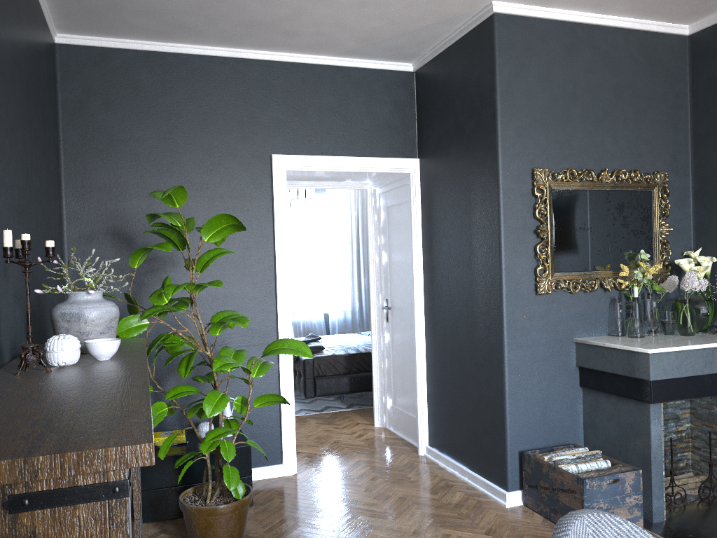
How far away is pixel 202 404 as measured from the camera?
10.7 ft

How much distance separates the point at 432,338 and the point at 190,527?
2.22 metres

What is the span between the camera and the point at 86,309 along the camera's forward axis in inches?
90.3

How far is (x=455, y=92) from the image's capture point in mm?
4170

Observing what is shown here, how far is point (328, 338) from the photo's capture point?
7418 millimetres

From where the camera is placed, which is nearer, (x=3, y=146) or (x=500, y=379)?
(x=3, y=146)

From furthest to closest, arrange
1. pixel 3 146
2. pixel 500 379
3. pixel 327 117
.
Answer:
pixel 327 117, pixel 500 379, pixel 3 146

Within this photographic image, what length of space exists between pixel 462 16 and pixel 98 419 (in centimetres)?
344

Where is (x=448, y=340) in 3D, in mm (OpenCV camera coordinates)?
(638, 438, 4401)

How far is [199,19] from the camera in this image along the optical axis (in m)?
3.77

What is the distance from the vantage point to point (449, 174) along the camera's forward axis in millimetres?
4296

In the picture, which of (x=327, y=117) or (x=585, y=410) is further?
(x=327, y=117)

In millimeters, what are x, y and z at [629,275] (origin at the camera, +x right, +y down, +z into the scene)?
(1743, -21, 3988)

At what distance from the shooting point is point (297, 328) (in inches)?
358

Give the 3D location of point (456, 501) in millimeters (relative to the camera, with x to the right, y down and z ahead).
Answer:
(603, 1371, 3831)

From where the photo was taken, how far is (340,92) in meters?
4.57

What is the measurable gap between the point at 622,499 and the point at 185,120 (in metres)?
3.53

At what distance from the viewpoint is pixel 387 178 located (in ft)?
17.1

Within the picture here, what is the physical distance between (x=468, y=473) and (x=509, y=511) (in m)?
0.53

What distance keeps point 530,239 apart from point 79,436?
123 inches

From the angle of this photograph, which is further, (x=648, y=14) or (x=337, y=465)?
(x=337, y=465)

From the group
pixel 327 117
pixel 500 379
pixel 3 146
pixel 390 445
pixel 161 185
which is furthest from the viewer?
pixel 390 445

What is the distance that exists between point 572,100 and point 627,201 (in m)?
0.74
